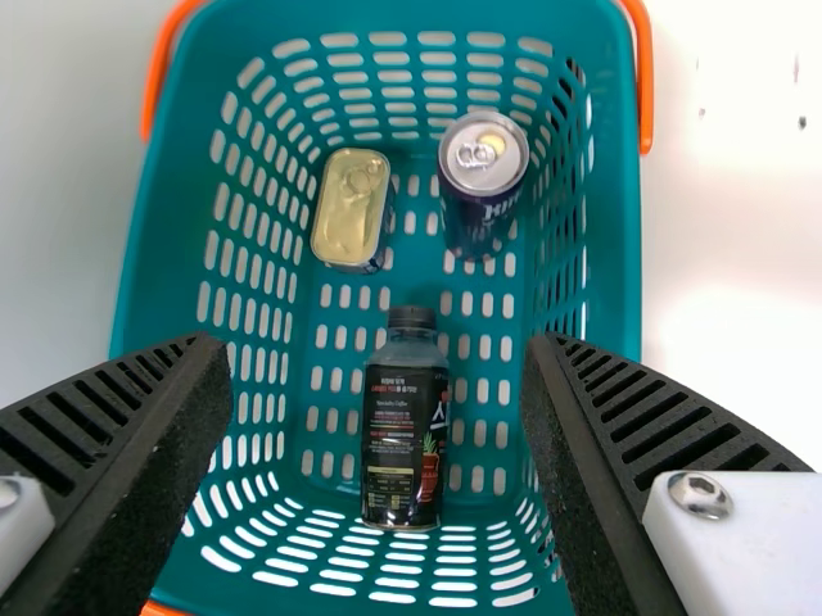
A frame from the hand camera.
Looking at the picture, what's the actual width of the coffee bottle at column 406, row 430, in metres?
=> 0.060 metres
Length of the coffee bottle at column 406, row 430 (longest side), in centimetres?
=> 16.2 centimetres
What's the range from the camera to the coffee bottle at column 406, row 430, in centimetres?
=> 36.1 centimetres
